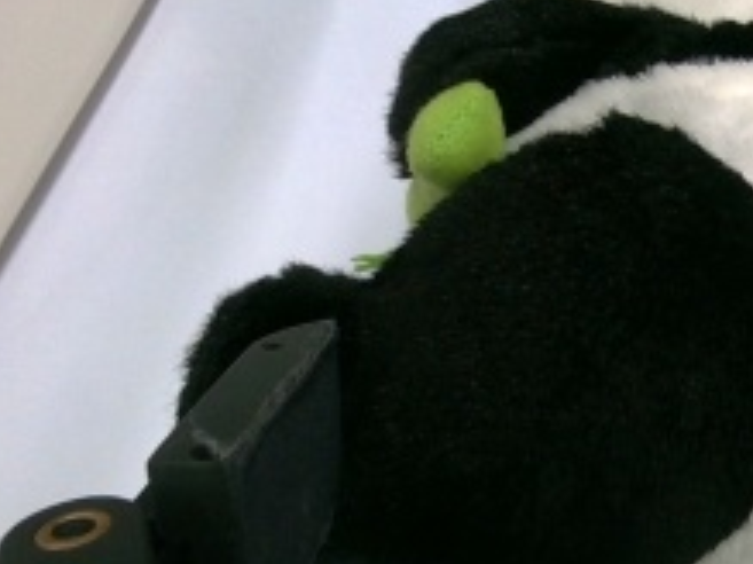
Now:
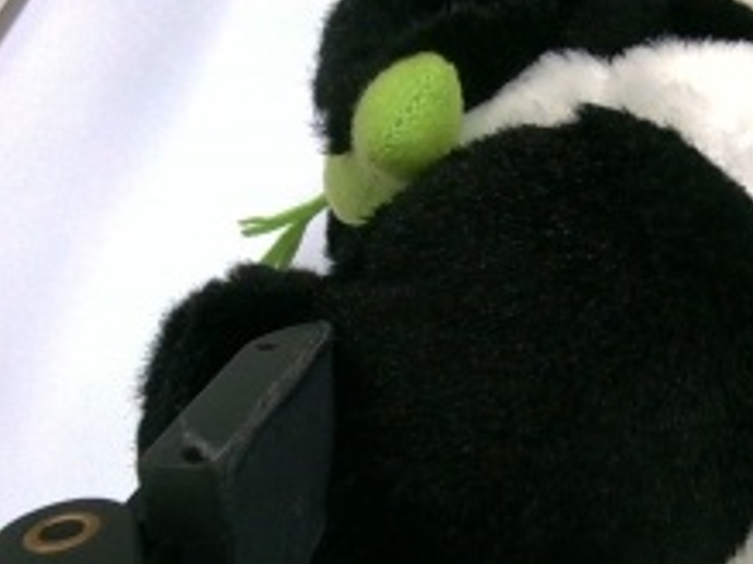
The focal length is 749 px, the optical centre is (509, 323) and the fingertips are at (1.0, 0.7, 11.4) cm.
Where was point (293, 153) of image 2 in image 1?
[384, 186]
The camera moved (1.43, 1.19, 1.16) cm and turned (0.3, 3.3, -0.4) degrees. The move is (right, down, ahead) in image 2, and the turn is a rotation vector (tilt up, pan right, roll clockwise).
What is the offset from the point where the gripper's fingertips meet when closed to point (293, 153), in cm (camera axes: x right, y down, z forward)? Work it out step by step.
Same point in image 1: (384, 186)
Lens distortion: small
With the camera's turn undone = (384, 186) rotated by (-0.3, -3.3, 0.4) degrees = (340, 187)
Disparity in x = 340 - 293 = 47 px
Pixels from centre = 340 - 509 = -169 px
Depth = (focal length * move right - pixels from centre * move ahead) / disparity = (749 * 1.43 - (-169) * 1.16) / 47 = (1071.07 - (-196.04)) / 47 = 1267.11 / 47 = 27.0 cm
Right of the camera = (x - centre x) * depth / focal length = (293 - 509) * 27.0 / 749 = -7.8 cm
Down from the camera = (y - centre y) * depth / focal length = (153 - 323) * 27.0 / 749 = -6.1 cm
From the fingertips = (right, down, depth) - fingertips = (-7.8, -6.1, 27.0) - (1.0, 0.7, 11.4) = (-8.8, -6.8, 15.6) cm
Would the fingertips close on that exact spot? no
